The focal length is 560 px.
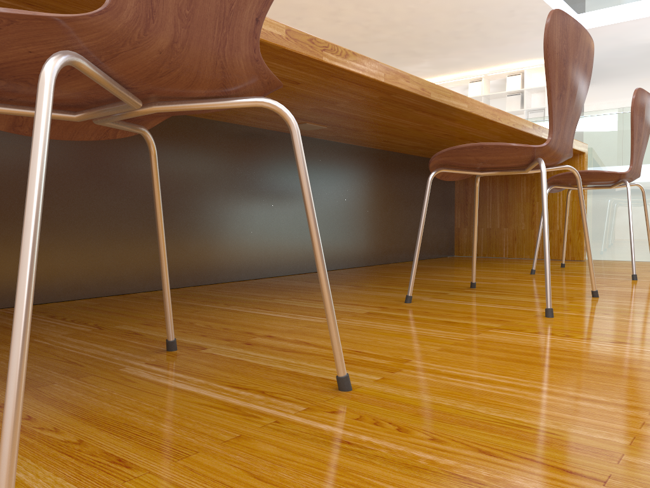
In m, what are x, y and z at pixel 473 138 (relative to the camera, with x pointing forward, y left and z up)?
(2.36, -0.62, 0.44)

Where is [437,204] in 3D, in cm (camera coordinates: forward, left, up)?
(319, -63, 22)

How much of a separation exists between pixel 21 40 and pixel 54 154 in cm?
111

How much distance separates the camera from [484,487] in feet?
1.50

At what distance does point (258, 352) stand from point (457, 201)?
263 cm

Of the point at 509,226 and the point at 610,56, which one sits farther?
the point at 610,56

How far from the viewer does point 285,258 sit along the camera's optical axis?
7.24 feet

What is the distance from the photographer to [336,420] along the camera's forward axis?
0.61 m

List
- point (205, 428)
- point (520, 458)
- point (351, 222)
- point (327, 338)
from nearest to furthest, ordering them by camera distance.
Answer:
point (520, 458) → point (205, 428) → point (327, 338) → point (351, 222)

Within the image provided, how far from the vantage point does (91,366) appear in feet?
2.76

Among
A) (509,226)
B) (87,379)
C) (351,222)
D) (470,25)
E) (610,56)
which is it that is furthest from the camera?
(610,56)

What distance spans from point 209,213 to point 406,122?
29.6 inches

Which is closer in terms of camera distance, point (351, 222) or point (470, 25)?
point (351, 222)

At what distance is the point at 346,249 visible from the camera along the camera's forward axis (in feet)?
8.28

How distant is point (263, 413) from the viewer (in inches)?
24.8

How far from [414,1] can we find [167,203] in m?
6.10

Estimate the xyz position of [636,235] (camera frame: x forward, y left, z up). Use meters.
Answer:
(2.89, -1.60, 0.04)

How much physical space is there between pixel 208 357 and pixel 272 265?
4.14 feet

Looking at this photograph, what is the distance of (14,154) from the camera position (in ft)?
4.64

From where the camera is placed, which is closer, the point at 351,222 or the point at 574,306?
the point at 574,306

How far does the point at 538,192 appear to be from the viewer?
120 inches

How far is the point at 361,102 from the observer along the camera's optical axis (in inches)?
64.5

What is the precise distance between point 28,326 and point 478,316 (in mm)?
1024
